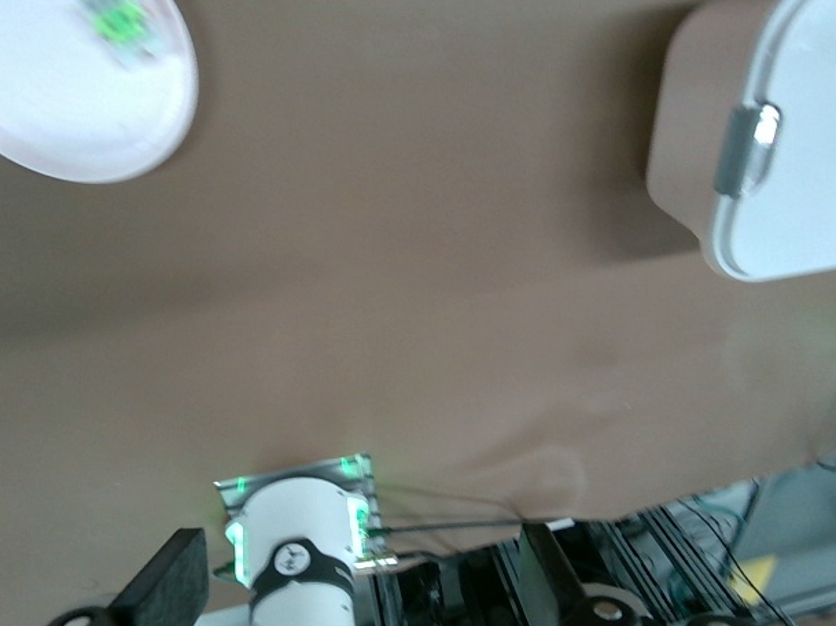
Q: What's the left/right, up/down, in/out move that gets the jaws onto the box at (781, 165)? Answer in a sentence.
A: Expressed in the hand's own frame, the displacement to the box at (781, 165) is 29.8 cm right, 17.0 cm up and 25.0 cm forward.
